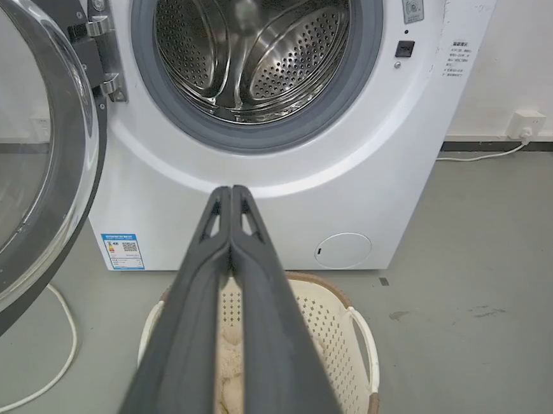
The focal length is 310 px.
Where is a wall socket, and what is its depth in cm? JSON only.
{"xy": [529, 119], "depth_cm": 100.0}
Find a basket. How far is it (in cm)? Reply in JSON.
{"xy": [331, 314], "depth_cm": 49.5}
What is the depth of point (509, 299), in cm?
63.1
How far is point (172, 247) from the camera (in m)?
0.62
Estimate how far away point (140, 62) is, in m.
0.43
